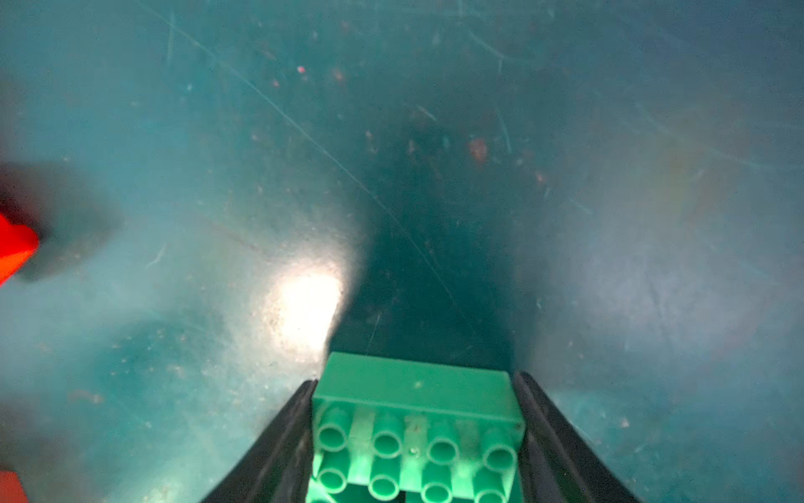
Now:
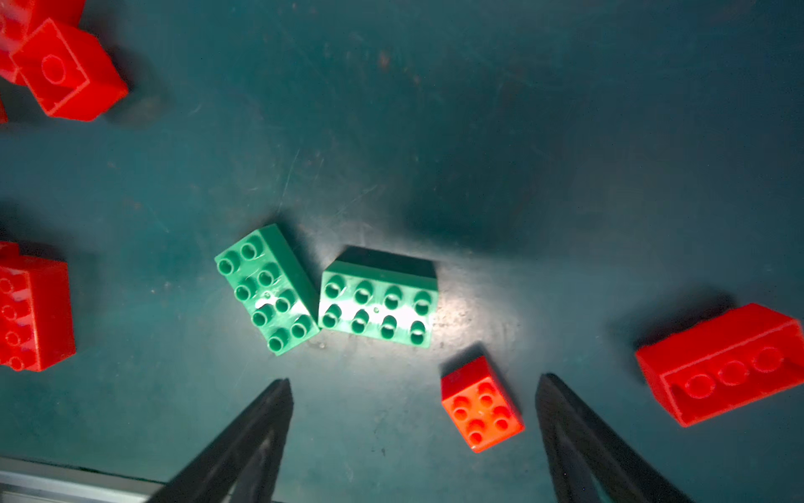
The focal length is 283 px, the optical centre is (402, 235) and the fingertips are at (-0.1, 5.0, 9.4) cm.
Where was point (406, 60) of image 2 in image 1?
[519, 147]
